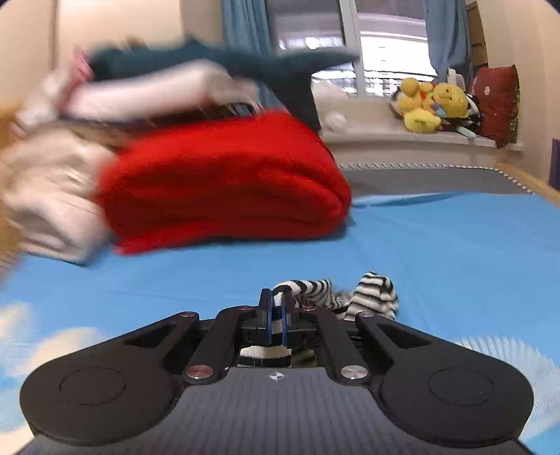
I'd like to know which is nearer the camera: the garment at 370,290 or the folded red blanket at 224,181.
The garment.
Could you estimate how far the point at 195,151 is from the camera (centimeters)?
It's 43.8 centimeters away.
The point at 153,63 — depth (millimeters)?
Approximately 549 millimeters.
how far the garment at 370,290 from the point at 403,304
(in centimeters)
Best guess: 10.8 centimeters.
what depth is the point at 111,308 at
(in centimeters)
It's roughly 38.4 centimeters from the lens.
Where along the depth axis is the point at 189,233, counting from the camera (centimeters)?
About 53.1 centimeters from the camera.
